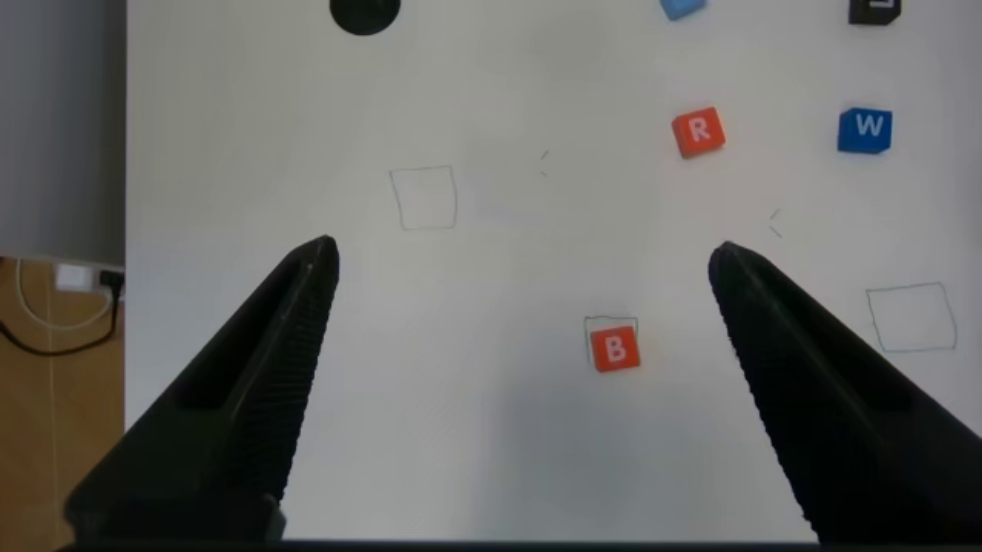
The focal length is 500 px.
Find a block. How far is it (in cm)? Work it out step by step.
Pixel: (864, 124)
Edge pixels: (840, 129), (891, 133)
Apparent size = sqrt((891 - 840)**2 + (133 - 129)**2) = 51 px
Real size ~ 3.6 cm
Depth = focal length * real size / apparent size = 500 * 3.6 / 51 = 35.3 cm
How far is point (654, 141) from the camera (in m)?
0.384
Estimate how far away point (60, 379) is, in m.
1.105
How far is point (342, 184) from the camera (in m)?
0.389
